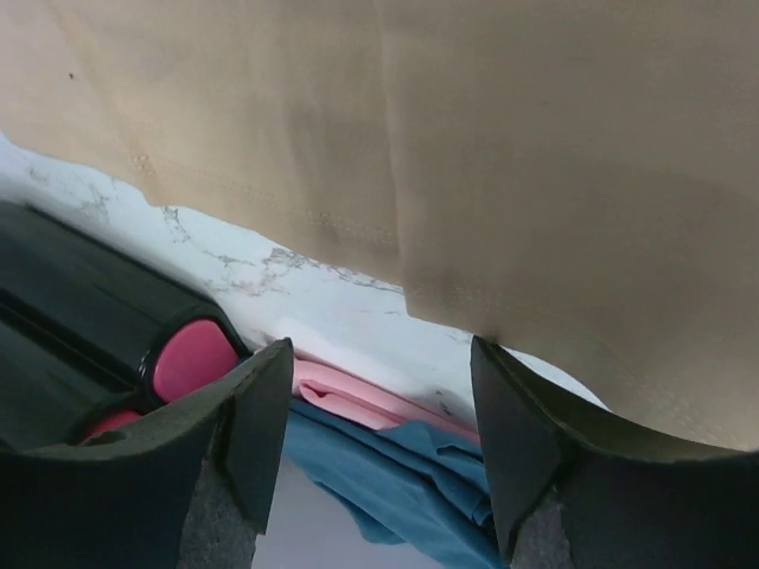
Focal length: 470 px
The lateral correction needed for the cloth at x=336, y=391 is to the left.
